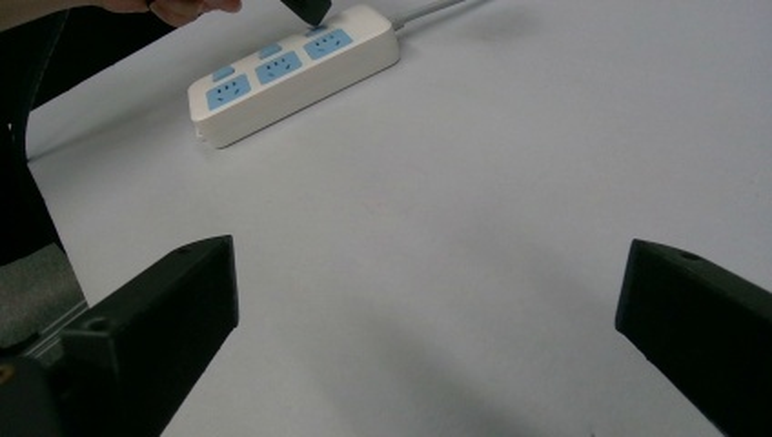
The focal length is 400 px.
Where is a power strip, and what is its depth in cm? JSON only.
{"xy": [301, 68], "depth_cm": 28.6}
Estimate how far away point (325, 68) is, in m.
0.290
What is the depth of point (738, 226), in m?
0.161
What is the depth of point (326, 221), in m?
0.228
